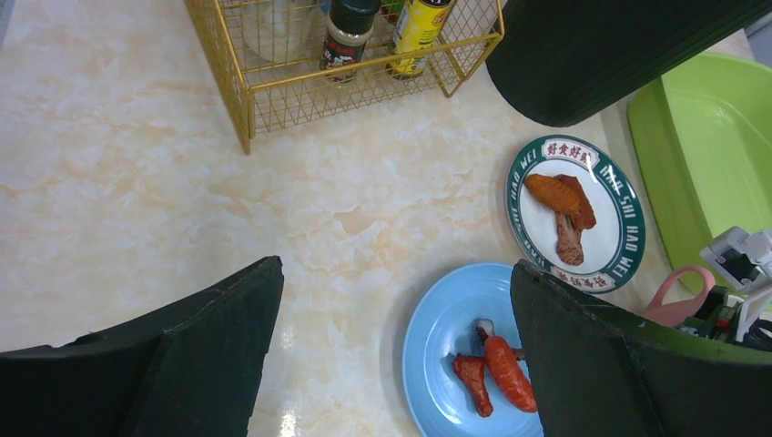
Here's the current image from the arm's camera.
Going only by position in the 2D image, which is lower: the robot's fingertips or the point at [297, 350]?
In the 2D image, the point at [297, 350] appears lower than the robot's fingertips.
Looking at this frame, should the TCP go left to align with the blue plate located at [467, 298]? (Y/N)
N
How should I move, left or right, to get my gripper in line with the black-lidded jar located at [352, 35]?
Going by the photo, left.
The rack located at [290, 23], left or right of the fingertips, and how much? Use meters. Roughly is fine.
Close to 0.09 meters left.
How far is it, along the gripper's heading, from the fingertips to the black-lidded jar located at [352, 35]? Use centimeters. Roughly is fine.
About 25 centimeters along the axis.
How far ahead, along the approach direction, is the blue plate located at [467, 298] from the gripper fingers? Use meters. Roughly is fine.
Approx. 0.12 meters.
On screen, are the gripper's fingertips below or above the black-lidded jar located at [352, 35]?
The gripper's fingertips appear below the black-lidded jar located at [352, 35] in the picture.
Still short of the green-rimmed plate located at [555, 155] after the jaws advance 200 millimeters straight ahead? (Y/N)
Y
